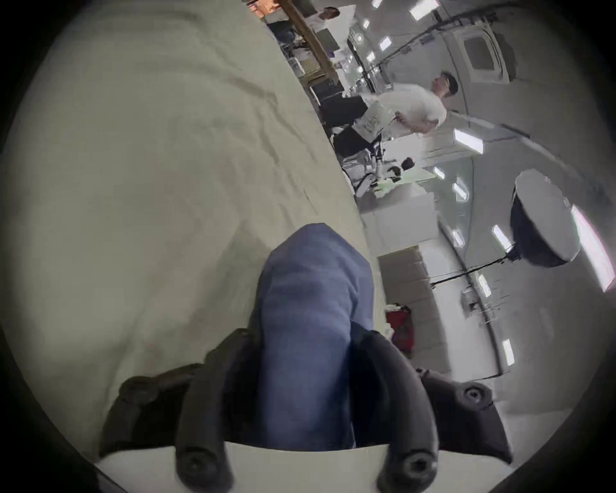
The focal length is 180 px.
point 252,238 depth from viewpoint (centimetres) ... 13
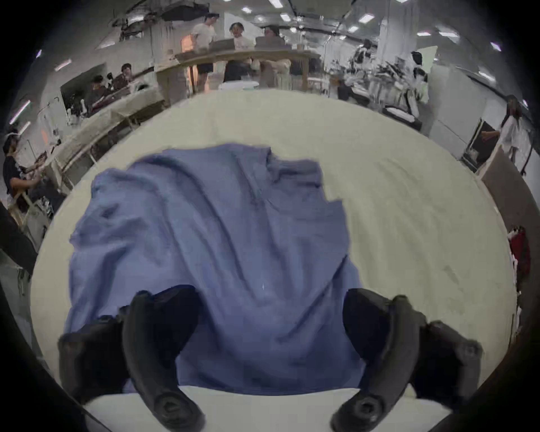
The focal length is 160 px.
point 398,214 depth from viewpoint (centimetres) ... 16
